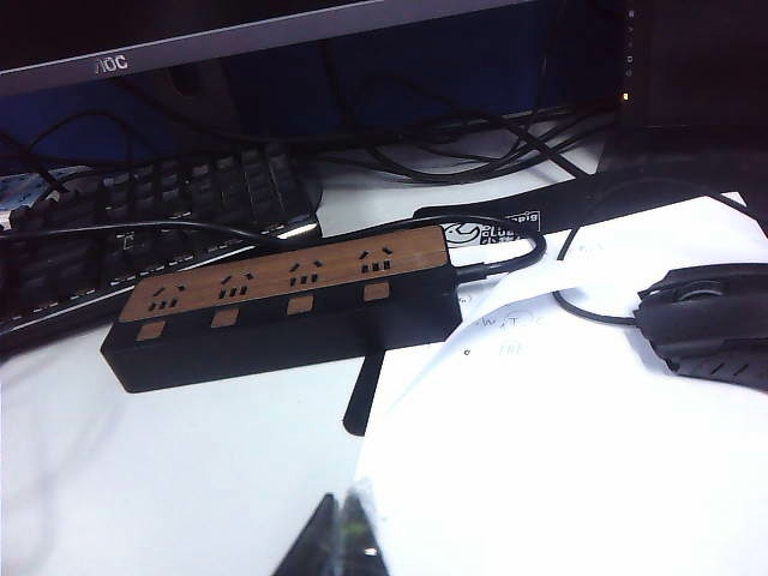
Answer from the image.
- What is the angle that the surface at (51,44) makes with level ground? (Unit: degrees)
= 90
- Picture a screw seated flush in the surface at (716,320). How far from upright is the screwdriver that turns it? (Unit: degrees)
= 27
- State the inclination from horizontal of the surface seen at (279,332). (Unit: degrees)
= 83
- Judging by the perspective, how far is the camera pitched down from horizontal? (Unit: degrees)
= 37
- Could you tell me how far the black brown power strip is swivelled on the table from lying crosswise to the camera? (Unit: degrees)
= 2
